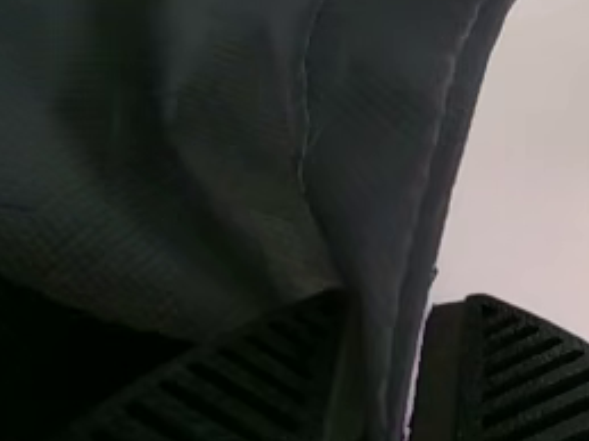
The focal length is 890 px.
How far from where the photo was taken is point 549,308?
427 mm

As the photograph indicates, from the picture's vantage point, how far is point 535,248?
1.414 feet

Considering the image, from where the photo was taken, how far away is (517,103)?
0.445 m

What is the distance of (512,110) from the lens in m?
0.443
